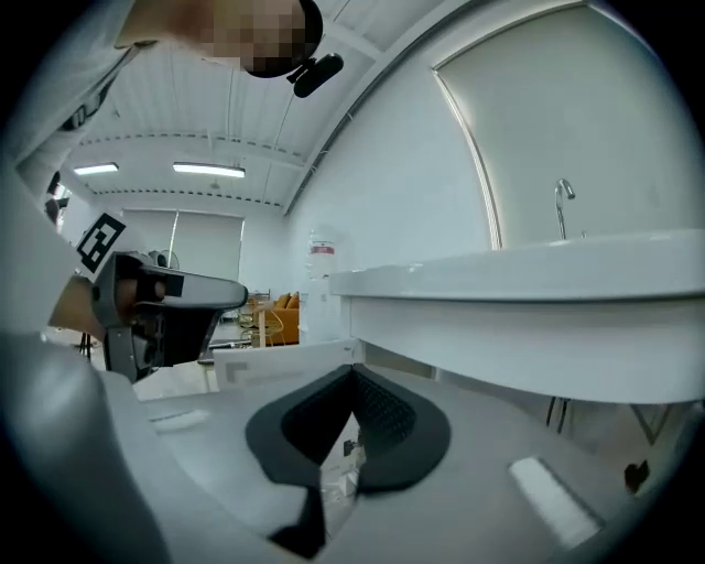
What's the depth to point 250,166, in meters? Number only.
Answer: 2.352
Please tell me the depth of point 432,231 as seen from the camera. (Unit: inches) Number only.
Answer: 28.5
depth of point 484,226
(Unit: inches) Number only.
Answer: 20.6
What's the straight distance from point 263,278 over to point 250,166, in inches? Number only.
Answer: 95.0
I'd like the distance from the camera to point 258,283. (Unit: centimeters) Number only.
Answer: 362.5
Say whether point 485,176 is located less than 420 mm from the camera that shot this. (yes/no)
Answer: no
